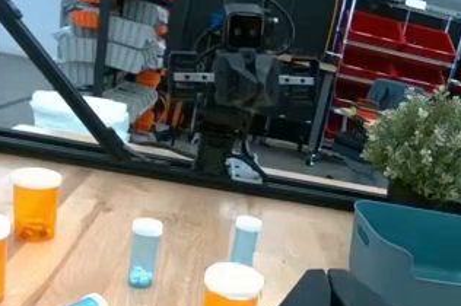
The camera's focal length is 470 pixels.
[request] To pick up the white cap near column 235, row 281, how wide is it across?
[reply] 4.4cm
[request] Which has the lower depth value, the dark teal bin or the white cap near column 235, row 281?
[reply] the white cap
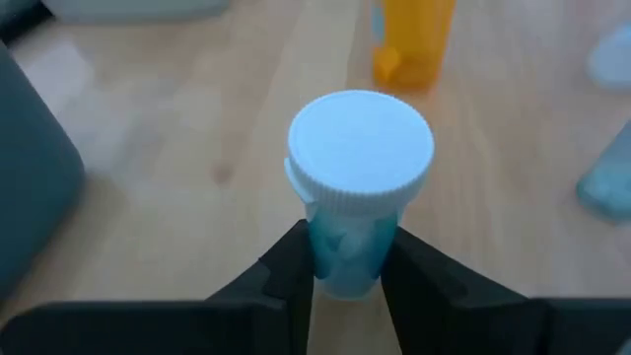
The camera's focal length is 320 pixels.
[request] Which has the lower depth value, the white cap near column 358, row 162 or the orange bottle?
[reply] the white cap
